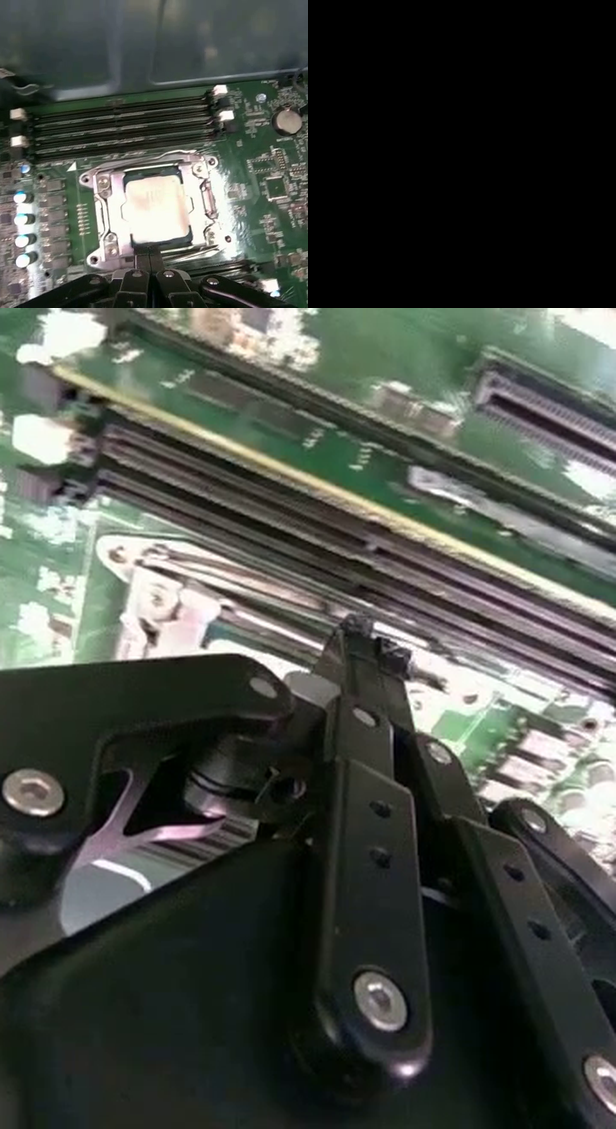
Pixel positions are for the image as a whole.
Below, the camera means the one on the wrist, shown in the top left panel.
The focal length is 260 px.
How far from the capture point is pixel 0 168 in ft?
0.575

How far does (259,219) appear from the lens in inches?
7.46

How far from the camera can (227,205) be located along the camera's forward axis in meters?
0.189

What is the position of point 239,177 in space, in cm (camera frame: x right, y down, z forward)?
(6.4, 1.8, 19.6)

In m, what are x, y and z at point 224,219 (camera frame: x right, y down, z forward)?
(0.050, 0.047, 0.186)

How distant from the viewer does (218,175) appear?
194 millimetres

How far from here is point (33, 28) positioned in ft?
0.406

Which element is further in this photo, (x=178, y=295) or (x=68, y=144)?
(x=68, y=144)

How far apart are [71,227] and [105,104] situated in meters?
0.095

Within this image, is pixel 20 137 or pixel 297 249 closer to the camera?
pixel 20 137

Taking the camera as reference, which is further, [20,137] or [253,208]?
[253,208]

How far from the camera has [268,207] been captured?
0.193m

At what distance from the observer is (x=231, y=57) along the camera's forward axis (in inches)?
7.14

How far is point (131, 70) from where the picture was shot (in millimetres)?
174

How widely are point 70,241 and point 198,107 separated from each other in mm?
137

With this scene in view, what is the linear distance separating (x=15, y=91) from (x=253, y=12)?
0.156 metres

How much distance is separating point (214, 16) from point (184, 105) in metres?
0.073
